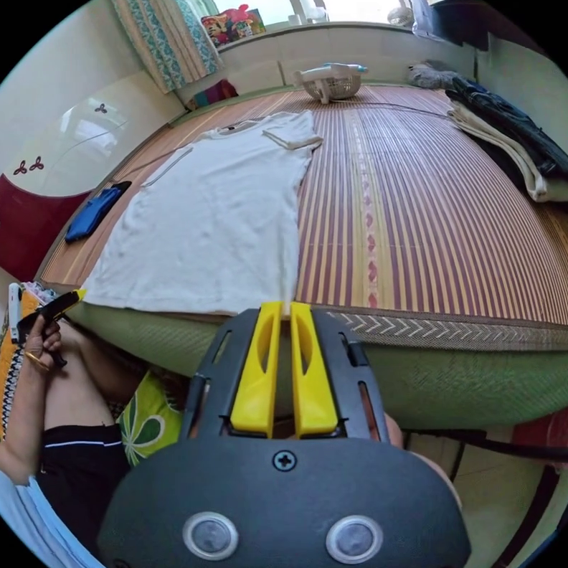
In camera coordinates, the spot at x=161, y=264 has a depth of forty-six centimetres.
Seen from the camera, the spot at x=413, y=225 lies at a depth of thirty-one centimetres.
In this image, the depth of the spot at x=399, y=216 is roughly thirty-three centimetres.
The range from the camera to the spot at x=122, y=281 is forty-nine centimetres.
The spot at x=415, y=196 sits thirty-four centimetres from the camera.
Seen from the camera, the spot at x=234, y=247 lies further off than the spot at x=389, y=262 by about eleven centimetres.
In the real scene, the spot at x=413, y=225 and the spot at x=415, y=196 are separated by nine centimetres, point to point.
